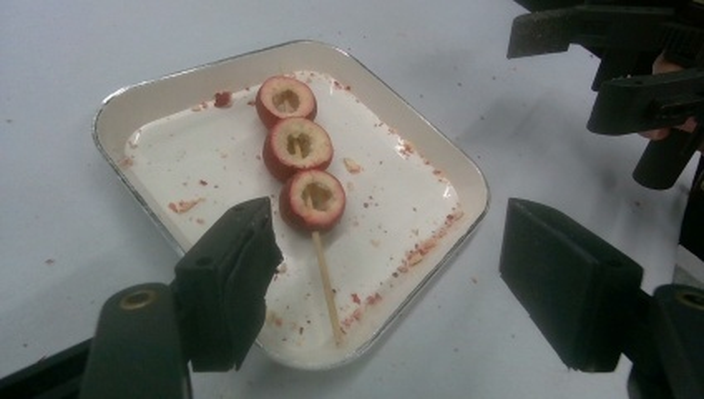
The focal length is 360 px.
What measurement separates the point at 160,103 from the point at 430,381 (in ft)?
0.565

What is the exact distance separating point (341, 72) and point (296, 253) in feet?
0.423

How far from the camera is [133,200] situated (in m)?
0.149

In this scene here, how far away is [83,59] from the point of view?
0.182m

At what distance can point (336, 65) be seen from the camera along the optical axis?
0.228 metres

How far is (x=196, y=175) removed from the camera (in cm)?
16.1

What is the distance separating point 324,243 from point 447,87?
6.99 inches

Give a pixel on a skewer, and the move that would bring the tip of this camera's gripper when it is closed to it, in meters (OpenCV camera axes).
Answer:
(308, 170), offset (-0.029, -0.019, 0.041)

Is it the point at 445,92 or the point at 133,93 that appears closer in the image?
the point at 133,93

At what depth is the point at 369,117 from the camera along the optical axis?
0.222 meters

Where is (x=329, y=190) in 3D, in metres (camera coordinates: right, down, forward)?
(-0.009, -0.004, 0.154)

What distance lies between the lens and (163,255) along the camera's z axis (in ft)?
0.458

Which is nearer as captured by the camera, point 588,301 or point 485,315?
point 588,301

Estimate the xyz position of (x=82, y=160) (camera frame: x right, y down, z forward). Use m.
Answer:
(-0.114, -0.016, 0.151)

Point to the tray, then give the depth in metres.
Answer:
(419, 142), 0.215 metres

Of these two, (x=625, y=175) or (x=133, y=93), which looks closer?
(x=133, y=93)

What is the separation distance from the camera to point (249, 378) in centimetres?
12.5

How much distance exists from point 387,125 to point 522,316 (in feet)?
0.423

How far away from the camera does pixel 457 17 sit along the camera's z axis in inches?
13.96
